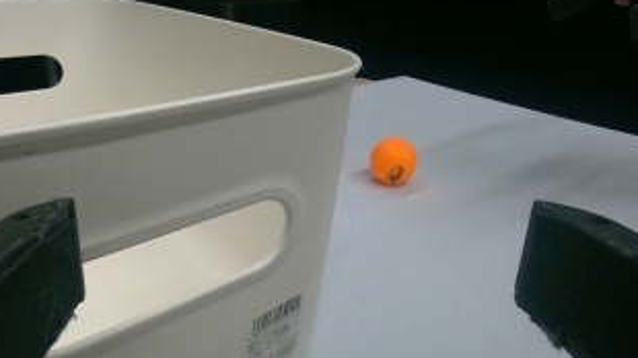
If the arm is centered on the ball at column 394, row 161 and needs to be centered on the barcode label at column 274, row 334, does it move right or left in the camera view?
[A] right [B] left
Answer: [B]
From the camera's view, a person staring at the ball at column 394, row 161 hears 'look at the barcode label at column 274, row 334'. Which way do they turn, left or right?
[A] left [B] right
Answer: [A]
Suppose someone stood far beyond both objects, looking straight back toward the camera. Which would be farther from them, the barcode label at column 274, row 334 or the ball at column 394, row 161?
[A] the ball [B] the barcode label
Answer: [B]
